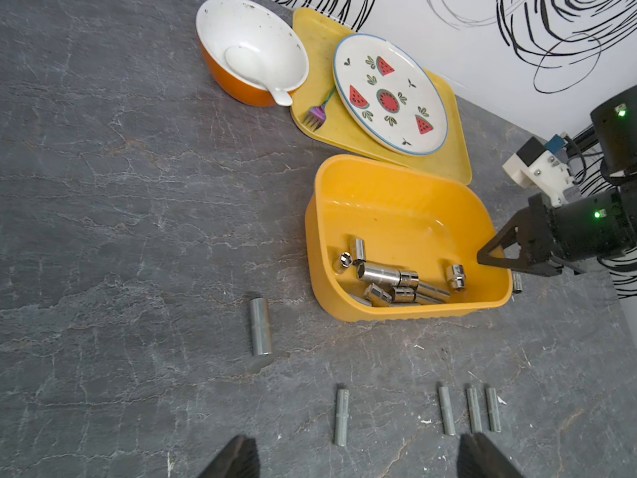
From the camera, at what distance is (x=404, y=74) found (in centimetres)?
55.3

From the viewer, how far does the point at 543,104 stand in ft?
2.239

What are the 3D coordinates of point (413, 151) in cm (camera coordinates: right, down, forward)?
(14.0, -11.8, 47.9)

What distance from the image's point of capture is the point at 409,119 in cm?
51.6

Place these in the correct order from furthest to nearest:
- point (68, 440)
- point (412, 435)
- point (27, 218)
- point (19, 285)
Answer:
point (412, 435), point (27, 218), point (19, 285), point (68, 440)

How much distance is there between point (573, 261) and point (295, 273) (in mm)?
288

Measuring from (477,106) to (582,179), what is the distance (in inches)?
14.56

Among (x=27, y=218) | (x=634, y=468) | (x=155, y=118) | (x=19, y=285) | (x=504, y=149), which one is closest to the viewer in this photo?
(x=19, y=285)

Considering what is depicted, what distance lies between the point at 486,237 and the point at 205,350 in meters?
0.346

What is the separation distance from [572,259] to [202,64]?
17.78 inches

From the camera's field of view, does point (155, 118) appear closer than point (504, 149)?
Yes

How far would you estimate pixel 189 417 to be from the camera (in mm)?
262

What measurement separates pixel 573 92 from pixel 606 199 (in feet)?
1.735

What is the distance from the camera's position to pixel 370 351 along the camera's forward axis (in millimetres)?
342

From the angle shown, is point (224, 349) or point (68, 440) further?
point (224, 349)

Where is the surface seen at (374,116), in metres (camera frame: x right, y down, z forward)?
(0.083, -0.163, 0.481)

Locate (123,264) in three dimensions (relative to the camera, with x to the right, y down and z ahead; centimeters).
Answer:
(-15.8, 2.1, 29.1)

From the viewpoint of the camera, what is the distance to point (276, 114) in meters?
0.424

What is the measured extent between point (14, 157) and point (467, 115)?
635mm

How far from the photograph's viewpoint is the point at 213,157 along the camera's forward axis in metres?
0.365

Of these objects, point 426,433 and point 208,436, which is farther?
point 426,433

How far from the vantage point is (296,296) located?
13.25 inches

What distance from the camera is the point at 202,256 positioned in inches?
12.51
